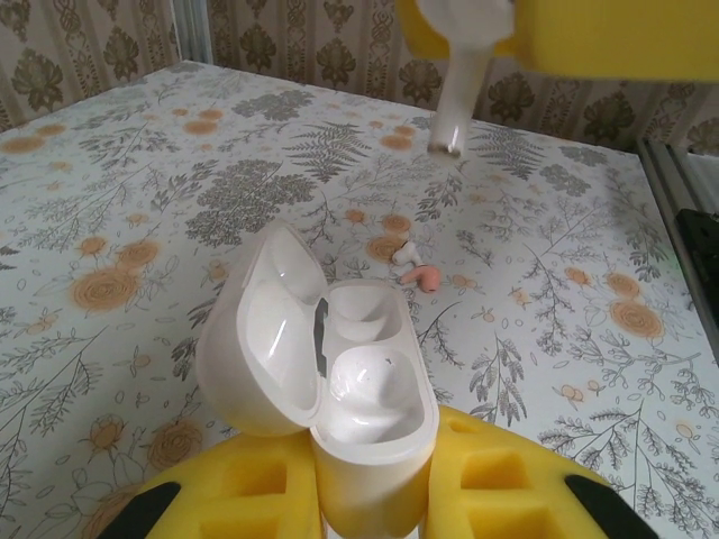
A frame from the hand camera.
**Would you say point (518, 209) or point (139, 256) is farther from the camera? Answer in JSON.**
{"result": "point (518, 209)"}

**Estimate the real-world distance between point (518, 209) and point (79, 79). (Unit: centimetres) Answer in JSON.**
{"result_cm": 59.1}

**Tell me the distance from the viewpoint to point (270, 301). (Unit: centimetres) Answer in JSON.**
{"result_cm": 7.5}

**Is it point (315, 294) or point (296, 493) that's closer to the camera? Answer in JSON.**
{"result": "point (296, 493)"}

**Using depth, how far is point (574, 32) from point (315, 294), in centimetres? Answer in JSON.**
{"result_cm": 6.8}

**How far away from the viewer does point (574, 32) sit, in centimetres? Answer in JSON.**
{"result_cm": 5.3}

**What depth does the camera see point (79, 79) at, in centimetres? Answer in JSON.**
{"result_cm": 58.3}

